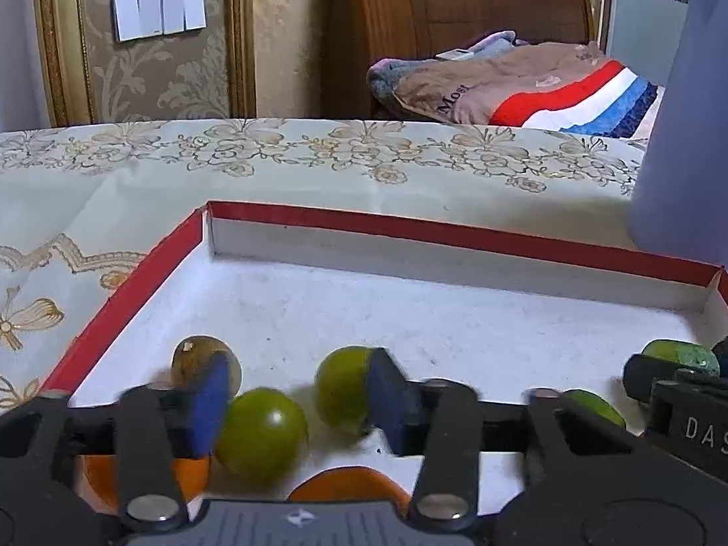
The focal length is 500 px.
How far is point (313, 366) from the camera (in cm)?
21.7
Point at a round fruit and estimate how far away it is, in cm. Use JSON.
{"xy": [261, 443], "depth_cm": 14.6}
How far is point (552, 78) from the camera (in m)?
1.130
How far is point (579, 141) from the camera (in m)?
0.483
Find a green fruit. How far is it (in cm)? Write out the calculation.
Location: (342, 405)
Edge pixels: (340, 431), (343, 347)
Apparent size = sqrt((343 - 340)**2 + (431 - 347)**2) = 84 px
Actual size ~ 3.1 cm
Depth = focal length * actual size / apparent size = 500 * 3.1 / 84 = 18.5 cm
